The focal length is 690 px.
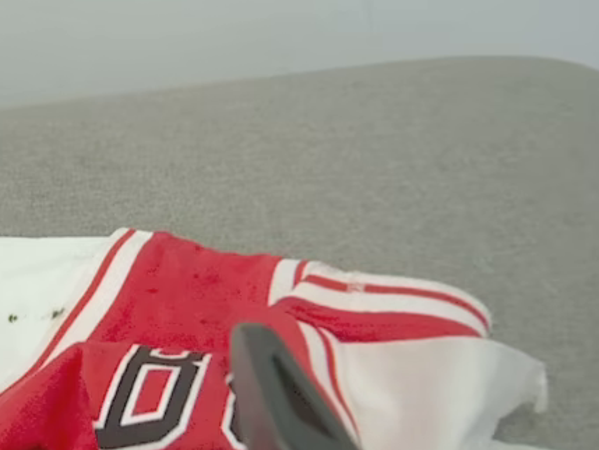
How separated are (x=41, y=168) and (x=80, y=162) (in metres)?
0.022

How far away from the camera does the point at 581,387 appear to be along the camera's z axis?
0.921 feet

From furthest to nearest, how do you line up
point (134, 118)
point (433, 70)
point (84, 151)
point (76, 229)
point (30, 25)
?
point (30, 25) > point (433, 70) > point (134, 118) > point (84, 151) > point (76, 229)

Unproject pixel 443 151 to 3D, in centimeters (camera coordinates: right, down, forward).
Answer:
(7.0, -3.7, 39.9)

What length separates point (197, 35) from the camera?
608 mm

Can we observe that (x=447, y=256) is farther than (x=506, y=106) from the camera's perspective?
No

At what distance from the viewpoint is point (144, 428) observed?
0.186 meters

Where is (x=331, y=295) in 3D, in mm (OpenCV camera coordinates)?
(10, 25, 251)

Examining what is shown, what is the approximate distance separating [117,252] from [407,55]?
450 mm

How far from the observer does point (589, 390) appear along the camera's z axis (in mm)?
280

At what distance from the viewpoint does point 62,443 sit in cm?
18.9

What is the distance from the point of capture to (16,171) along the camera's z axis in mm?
360

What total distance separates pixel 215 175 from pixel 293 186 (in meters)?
0.040

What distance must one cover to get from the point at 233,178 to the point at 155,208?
46 mm

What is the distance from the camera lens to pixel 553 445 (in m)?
0.259

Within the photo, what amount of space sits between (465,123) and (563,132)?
50 millimetres

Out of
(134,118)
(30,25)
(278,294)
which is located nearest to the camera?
(278,294)

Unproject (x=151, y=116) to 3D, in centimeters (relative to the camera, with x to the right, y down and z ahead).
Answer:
(-8.8, -6.7, 41.8)

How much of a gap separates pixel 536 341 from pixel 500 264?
1.74 inches

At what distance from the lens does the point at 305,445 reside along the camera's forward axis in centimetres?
8.5

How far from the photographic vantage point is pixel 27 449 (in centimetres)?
18.7

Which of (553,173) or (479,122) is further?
(479,122)
